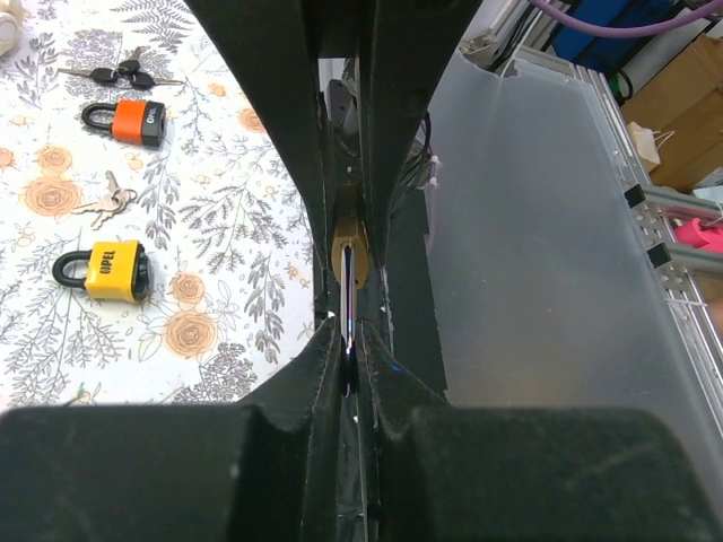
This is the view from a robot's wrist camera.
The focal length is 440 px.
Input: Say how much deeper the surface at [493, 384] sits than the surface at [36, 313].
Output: Compared with the surface at [36, 313], the surface at [493, 384] is farther from the lens by 0.118 m.
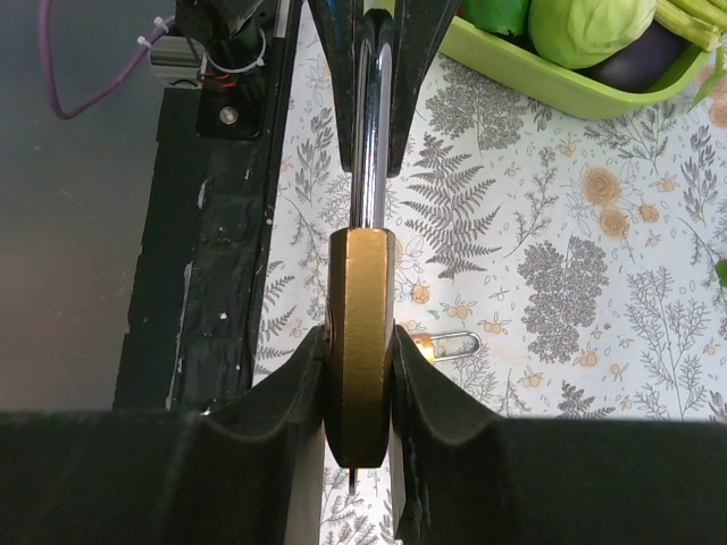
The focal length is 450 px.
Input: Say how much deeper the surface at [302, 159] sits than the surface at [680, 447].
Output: Compared with the surface at [680, 447], the surface at [302, 159] is farther from the lens by 0.436 m.
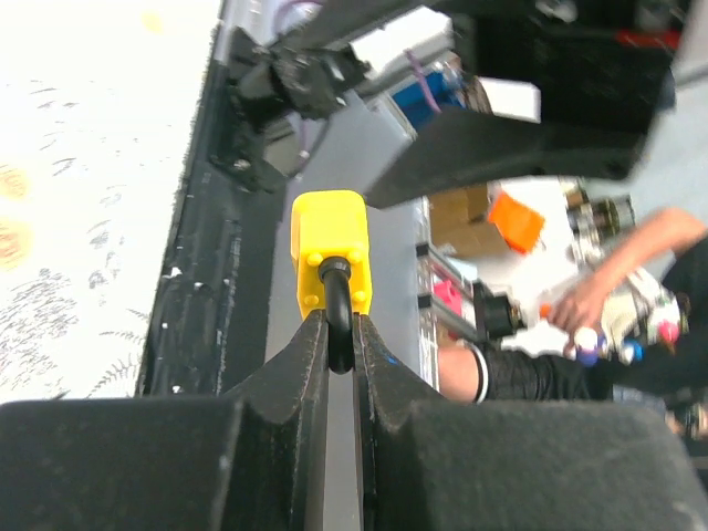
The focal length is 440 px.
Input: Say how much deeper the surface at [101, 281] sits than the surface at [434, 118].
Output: Compared with the surface at [434, 118], the surface at [101, 281] is farther from the lens by 0.091 m.
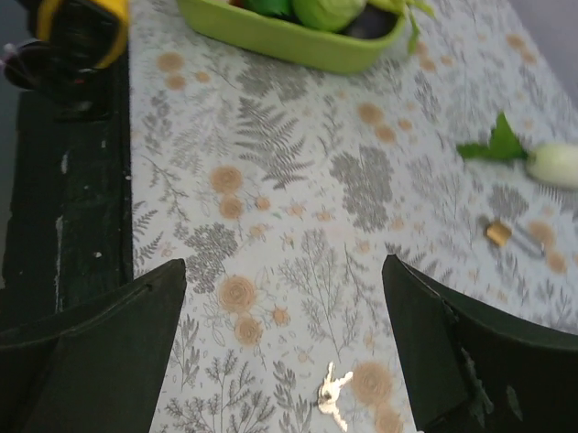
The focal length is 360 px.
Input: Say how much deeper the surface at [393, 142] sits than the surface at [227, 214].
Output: Compared with the surface at [227, 214], the surface at [393, 142] is farther from the lens by 0.080 m.
